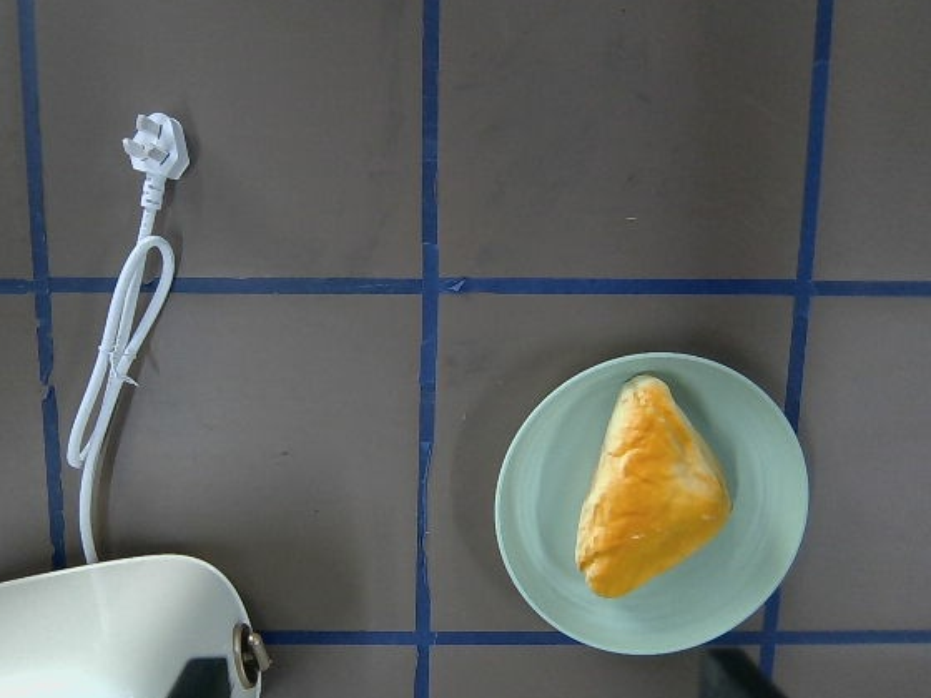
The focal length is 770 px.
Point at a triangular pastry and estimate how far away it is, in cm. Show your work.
Location: (655, 506)
Opposite edges: (578, 521), (701, 439)
Apparent size = sqrt((701 - 578)^2 + (521 - 439)^2) = 148 px
Real size: about 9.0 cm
Depth = focal length * real size / apparent size = 770 * 9.0 / 148 = 46.8 cm
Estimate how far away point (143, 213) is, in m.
0.47
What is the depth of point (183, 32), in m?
0.46
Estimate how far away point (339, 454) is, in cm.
50.4
